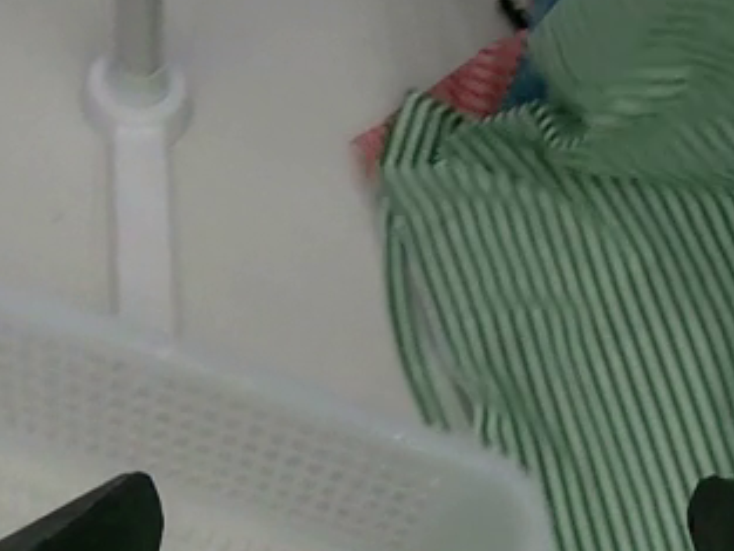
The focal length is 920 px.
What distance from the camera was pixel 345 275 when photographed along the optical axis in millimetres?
545

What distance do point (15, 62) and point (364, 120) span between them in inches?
8.25

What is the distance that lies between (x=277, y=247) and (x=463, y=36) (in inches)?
8.64

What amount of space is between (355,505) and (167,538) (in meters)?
0.10

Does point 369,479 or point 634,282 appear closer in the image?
point 369,479

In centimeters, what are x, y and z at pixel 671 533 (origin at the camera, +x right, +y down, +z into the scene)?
(17.0, 14.3, 48.6)

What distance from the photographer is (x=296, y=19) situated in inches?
24.91

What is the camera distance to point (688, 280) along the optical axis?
519 mm

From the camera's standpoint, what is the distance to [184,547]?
0.45 metres

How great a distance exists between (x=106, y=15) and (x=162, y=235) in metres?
0.17

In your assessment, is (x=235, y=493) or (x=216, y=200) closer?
(x=235, y=493)

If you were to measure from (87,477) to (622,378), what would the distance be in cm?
29.6

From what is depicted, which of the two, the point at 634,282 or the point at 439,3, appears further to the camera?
the point at 439,3

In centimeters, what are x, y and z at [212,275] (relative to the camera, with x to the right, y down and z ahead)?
(-8.7, 0.1, 53.0)

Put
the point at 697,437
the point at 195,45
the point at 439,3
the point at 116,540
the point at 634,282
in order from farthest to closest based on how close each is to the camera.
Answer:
the point at 439,3 → the point at 195,45 → the point at 634,282 → the point at 697,437 → the point at 116,540

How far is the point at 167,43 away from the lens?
60.4cm

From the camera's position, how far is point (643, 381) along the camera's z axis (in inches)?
20.26

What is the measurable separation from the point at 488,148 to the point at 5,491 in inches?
13.08

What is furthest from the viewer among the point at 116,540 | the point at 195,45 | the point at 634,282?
the point at 195,45

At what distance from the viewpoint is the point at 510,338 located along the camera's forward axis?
1.745 ft

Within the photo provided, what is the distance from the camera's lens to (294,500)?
1.443 ft

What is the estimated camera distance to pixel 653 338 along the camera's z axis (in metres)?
0.52

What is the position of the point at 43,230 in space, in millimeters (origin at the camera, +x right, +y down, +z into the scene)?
(-177, -23, 524)
